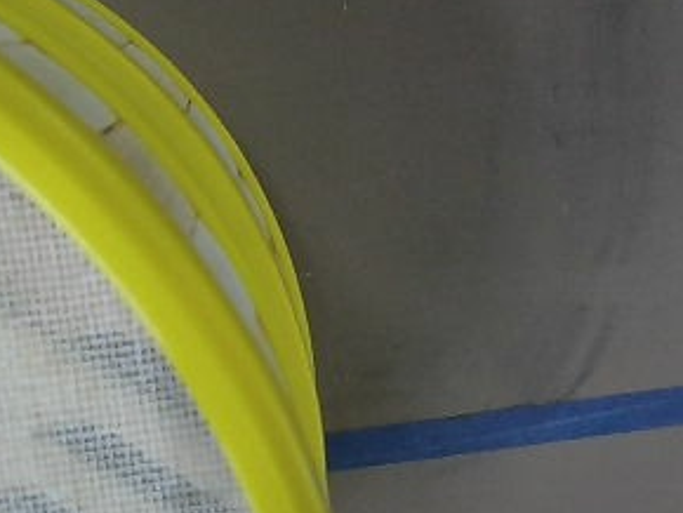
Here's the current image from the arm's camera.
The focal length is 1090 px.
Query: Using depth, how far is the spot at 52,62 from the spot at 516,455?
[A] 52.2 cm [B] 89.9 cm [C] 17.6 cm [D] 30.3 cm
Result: C
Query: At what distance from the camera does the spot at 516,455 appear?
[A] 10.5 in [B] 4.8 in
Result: A
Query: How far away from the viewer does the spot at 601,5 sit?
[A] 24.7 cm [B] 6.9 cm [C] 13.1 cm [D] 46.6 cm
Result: A
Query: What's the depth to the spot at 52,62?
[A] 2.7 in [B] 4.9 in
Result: B
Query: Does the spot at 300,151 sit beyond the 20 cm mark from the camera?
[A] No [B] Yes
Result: B
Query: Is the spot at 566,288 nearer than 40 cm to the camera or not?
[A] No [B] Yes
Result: B
